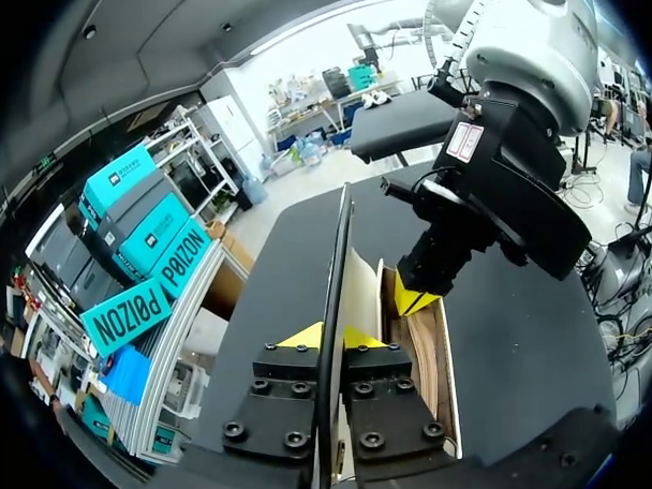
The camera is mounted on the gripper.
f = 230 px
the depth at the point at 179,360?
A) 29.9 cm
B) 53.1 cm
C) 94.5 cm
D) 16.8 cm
C
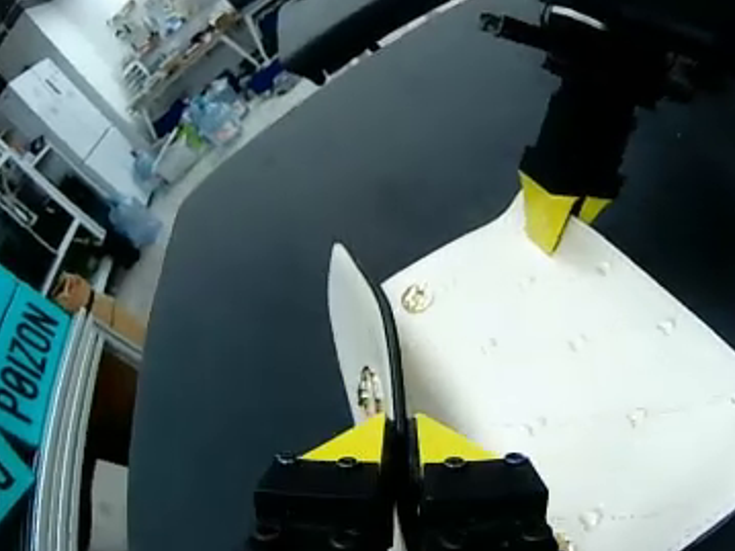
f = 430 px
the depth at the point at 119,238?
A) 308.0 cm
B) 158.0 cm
A
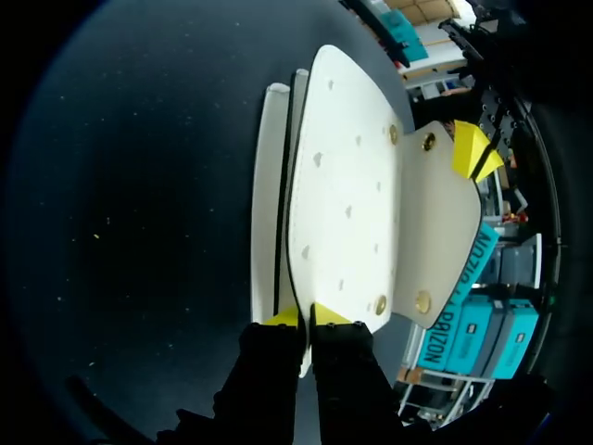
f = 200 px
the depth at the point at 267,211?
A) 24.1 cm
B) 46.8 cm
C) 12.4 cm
C
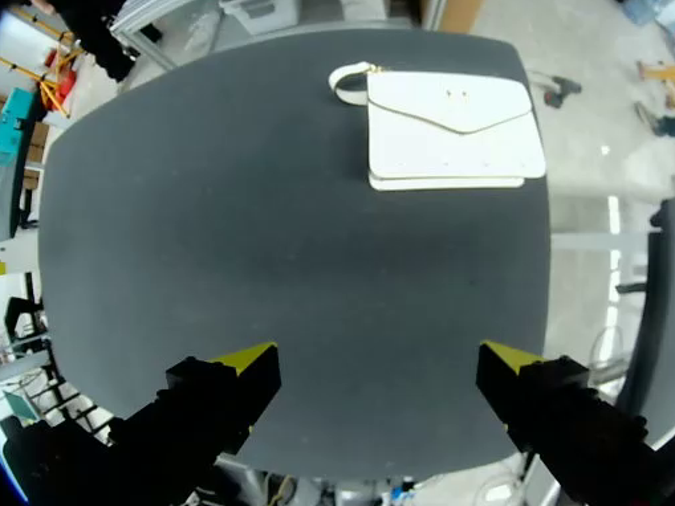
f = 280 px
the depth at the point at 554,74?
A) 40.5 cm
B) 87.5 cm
B
